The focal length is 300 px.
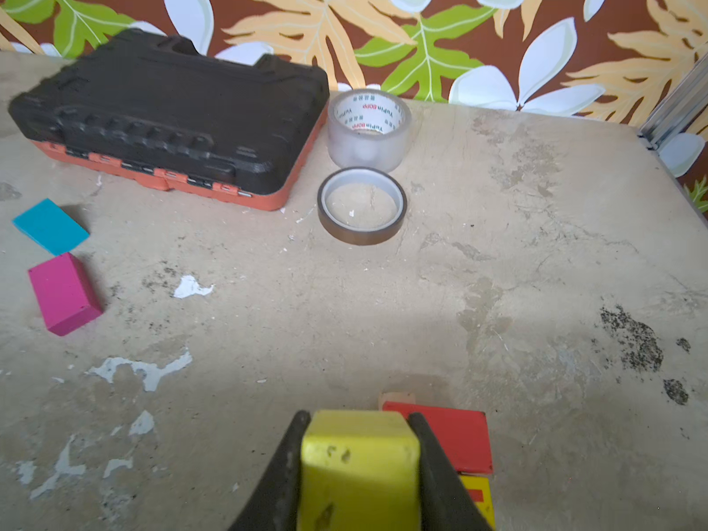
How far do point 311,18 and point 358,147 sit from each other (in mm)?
225

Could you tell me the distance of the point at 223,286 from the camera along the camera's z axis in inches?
10.20

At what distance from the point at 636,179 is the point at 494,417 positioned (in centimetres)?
37.0

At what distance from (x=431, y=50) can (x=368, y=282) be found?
352 mm

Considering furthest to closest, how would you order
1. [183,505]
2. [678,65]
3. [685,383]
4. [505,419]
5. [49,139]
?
[678,65], [49,139], [685,383], [505,419], [183,505]

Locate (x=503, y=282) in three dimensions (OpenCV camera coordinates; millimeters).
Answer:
(141, 15, 280)

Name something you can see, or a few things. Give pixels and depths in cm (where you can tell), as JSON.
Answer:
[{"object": "yellow-green cube", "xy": [360, 463], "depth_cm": 7.2}, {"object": "tower", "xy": [445, 437]}, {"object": "striped yellow brick", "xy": [479, 497]}]

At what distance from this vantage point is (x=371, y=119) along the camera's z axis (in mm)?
377

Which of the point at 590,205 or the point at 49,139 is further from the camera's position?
the point at 590,205

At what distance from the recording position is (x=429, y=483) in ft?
0.224

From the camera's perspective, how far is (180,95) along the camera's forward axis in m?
0.301

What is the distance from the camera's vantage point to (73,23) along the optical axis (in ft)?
1.430

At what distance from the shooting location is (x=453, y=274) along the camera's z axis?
281 mm

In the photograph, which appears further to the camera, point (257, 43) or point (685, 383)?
point (257, 43)

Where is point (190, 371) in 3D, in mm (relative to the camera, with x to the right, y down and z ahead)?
(-120, 73, 221)

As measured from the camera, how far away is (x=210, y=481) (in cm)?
18.9

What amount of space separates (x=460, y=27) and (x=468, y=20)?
12mm

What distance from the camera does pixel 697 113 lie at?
42.7 cm
